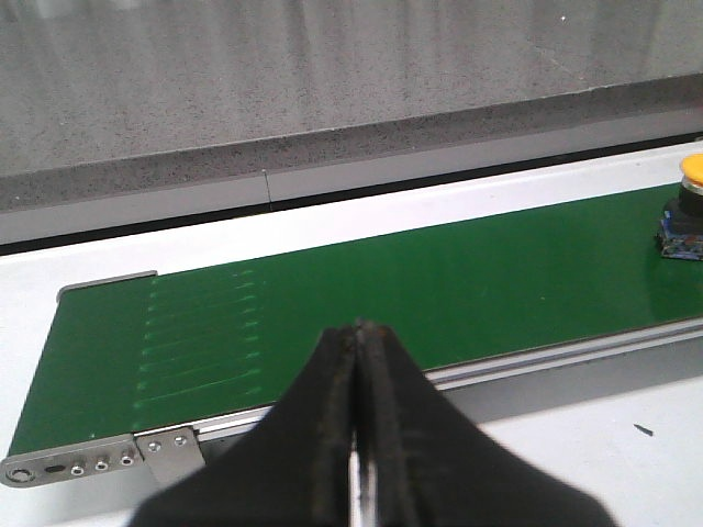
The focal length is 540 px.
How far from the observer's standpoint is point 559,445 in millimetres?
374

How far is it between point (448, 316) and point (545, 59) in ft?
1.46

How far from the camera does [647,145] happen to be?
2.280ft

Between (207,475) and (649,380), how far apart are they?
430 mm

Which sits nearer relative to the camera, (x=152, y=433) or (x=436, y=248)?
(x=152, y=433)

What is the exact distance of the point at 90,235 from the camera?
610 mm

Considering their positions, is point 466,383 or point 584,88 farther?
point 584,88

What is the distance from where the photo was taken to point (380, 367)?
9.6 centimetres

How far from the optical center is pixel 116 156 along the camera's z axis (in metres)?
0.55

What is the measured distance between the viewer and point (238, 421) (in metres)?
0.34

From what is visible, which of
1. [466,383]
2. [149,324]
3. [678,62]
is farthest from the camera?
[678,62]

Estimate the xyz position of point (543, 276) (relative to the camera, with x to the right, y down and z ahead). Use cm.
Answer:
(14.5, 2.8, 41.1)

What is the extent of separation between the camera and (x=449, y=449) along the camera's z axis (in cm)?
7.0

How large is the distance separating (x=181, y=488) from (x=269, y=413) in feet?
0.07

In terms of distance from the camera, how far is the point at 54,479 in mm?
326

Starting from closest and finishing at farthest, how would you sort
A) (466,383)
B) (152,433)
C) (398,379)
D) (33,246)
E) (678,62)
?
(398,379) < (152,433) < (466,383) < (33,246) < (678,62)

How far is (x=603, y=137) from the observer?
2.216 feet

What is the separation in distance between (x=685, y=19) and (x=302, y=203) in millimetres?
617

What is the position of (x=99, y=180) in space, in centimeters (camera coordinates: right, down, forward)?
(-26.1, -6.1, 56.1)

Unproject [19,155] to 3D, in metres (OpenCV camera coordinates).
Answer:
(-0.349, -0.088, 0.570)

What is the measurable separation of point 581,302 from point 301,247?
11.31 inches

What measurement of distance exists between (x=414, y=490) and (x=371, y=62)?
0.71m

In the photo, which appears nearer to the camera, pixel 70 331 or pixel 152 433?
pixel 152 433
